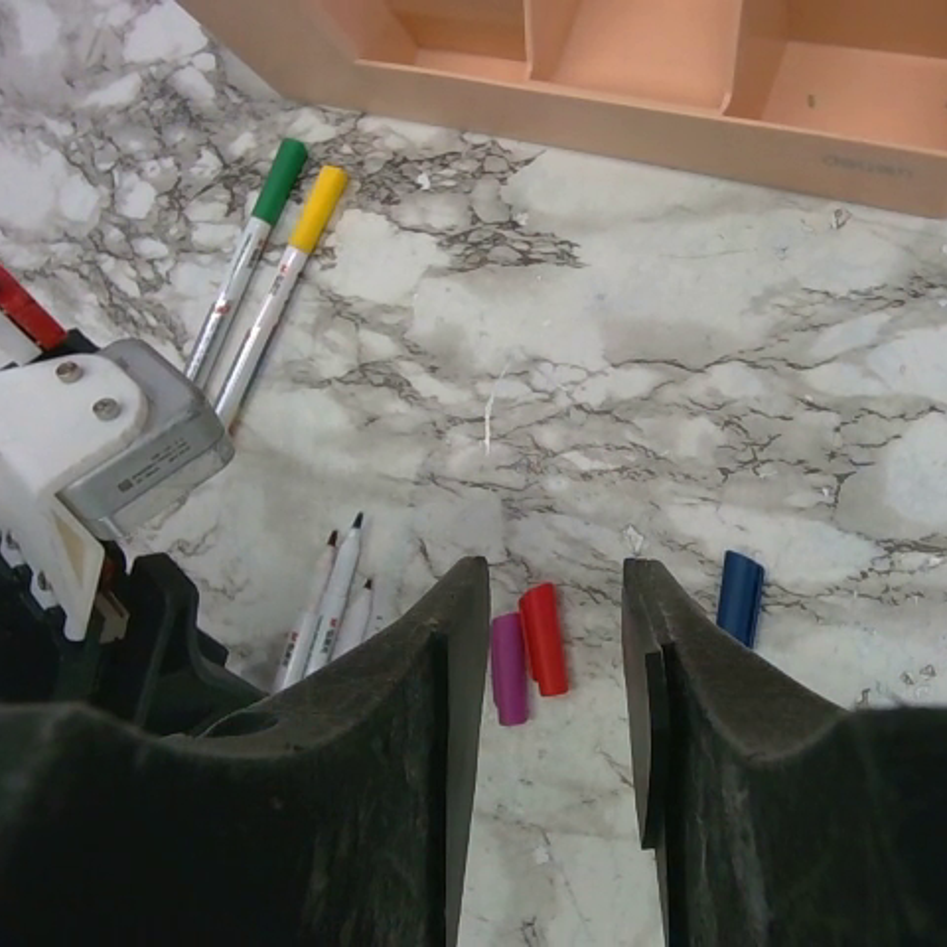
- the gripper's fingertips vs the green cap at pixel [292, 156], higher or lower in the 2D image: lower
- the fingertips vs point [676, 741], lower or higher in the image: higher
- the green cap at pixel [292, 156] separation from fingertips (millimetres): 308
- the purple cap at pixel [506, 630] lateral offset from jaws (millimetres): left 25
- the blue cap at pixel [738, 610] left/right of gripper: right
